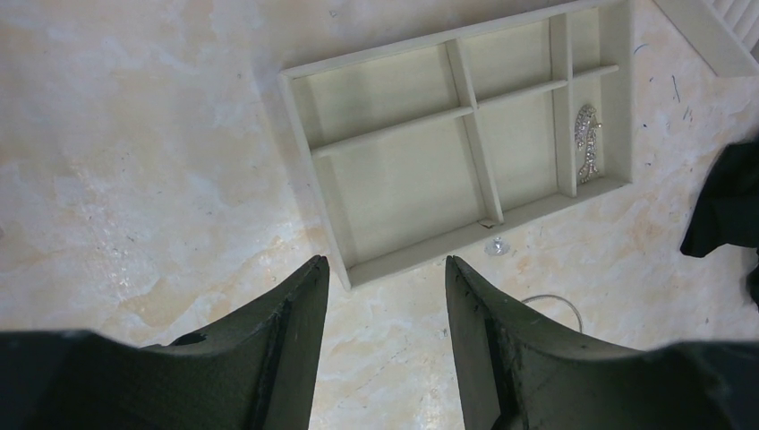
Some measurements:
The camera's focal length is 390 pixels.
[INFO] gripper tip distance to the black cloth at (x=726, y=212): 35 centimetres
